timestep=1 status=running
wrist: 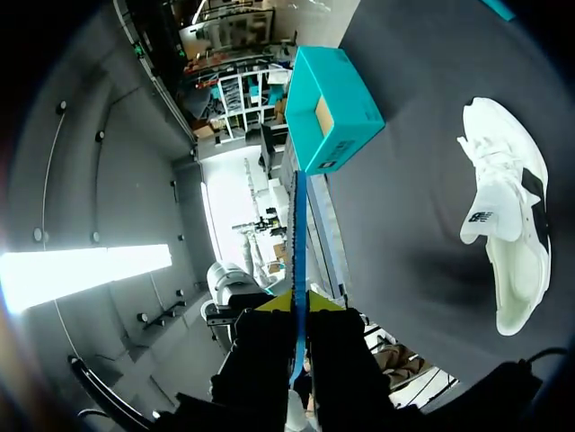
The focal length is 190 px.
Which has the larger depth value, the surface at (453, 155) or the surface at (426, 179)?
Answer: The surface at (426, 179)
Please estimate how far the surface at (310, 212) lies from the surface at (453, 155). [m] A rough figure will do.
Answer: Roughly 1.1 m
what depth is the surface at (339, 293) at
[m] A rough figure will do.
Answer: Roughly 1.3 m
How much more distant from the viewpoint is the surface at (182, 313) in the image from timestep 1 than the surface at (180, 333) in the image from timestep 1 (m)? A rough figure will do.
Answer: Roughly 0.4 m
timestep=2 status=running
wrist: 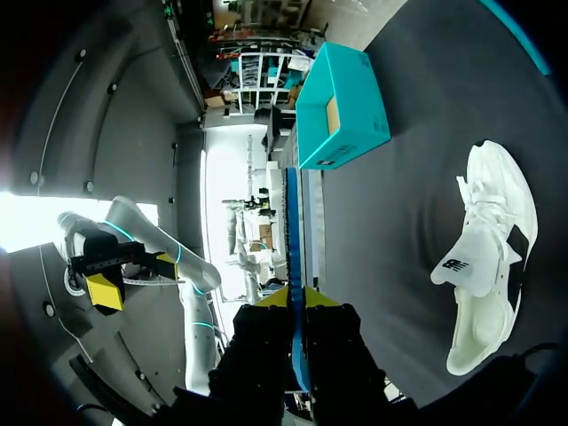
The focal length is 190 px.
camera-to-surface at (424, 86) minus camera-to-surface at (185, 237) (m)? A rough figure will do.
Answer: Roughly -4.1 m
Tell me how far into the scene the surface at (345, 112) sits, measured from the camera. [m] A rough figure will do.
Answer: Roughly 0.3 m
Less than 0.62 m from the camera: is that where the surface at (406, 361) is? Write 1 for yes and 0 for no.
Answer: 1
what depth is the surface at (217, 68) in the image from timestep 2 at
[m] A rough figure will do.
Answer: Roughly 2.2 m
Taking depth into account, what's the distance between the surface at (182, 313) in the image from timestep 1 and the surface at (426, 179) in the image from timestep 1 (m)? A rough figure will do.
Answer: Roughly 3.7 m
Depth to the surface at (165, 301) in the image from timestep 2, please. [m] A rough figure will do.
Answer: Roughly 3.0 m
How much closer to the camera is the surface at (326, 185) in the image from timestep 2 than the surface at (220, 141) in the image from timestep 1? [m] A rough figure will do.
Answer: 3.7 m
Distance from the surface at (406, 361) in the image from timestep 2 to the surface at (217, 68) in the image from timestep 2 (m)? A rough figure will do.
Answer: Roughly 3.9 m
